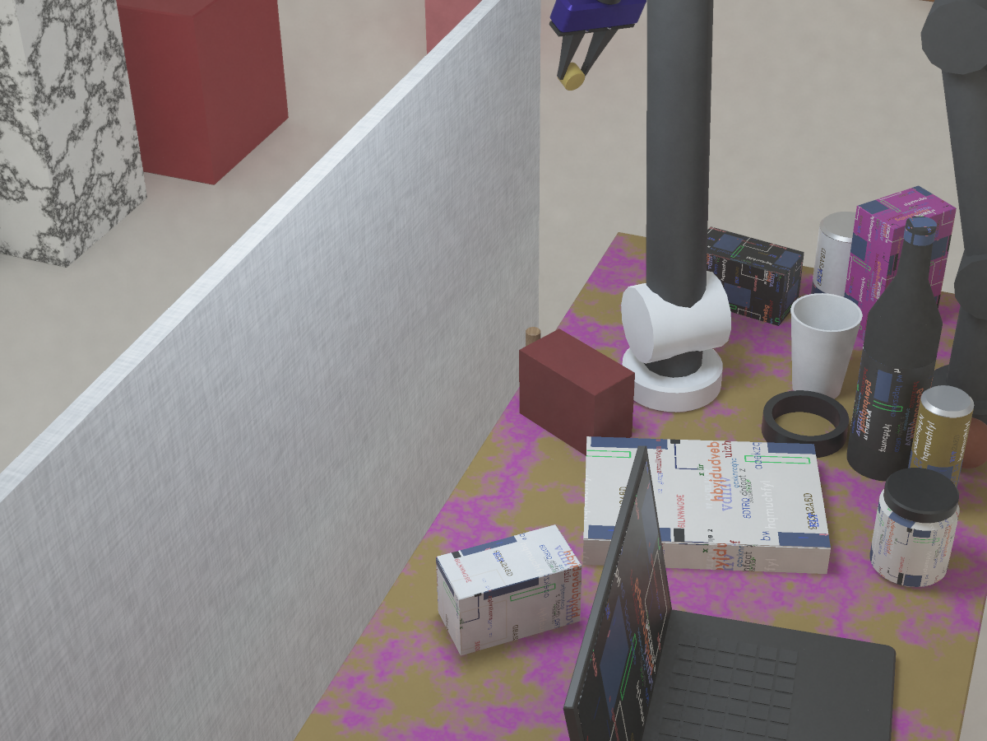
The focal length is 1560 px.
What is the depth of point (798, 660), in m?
1.47
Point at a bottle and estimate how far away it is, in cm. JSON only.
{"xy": [896, 361], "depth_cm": 161.1}
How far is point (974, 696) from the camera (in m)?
2.34
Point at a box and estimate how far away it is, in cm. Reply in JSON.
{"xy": [755, 274], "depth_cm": 192.9}
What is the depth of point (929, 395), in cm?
160.3
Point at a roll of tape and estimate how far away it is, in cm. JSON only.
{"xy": [809, 406], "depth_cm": 179.8}
